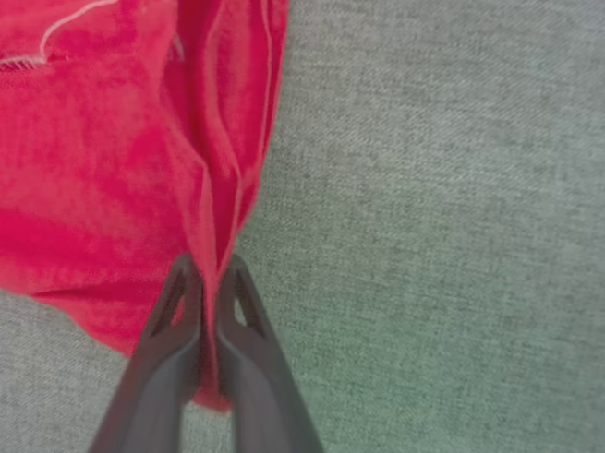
| 3D dist the spot at (390, 104) to the spot at (120, 253) | 77 millimetres |
| camera depth of the spot at (513, 76) | 114 millimetres |
| depth of the spot at (84, 71) | 106 millimetres |
| the spot at (26, 268) depth estimate | 112 millimetres |
| est. distance the spot at (84, 71) to the spot at (513, 76) | 103 millimetres |
| the spot at (379, 75) camera depth | 113 millimetres |
| the spot at (8, 381) depth from viewpoint | 125 millimetres |
